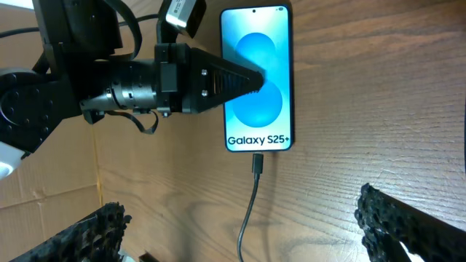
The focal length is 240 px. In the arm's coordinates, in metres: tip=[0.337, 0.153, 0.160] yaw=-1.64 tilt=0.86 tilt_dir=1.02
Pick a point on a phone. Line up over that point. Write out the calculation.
Phone: at (256, 32)
Going straight down, the gripper lands at: (366, 159)
Gap right in the image ≈ -0.105 m
Gap up in the image ≈ 0.129 m
Image right, in the arm's axes = (cos(yaw), sin(yaw)) = (cos(-1.64), sin(-1.64)) = (-0.069, -0.998)
Image up, in the arm's axes = (-sin(yaw), cos(yaw)) = (0.998, -0.069)
Move = gap right × image right + gap up × image up = -0.105 × (-0.069, -0.998) + 0.129 × (0.998, -0.069) = (0.136, 0.096) m
Target = tip + move = (0.337, 0.153) + (0.136, 0.096) = (0.473, 0.249) m
Length of the move = √(0.136² + 0.096²) = 0.166 m
Lined up before moving (within 0.02 m)? 0.166 ≥ 0.02, so no
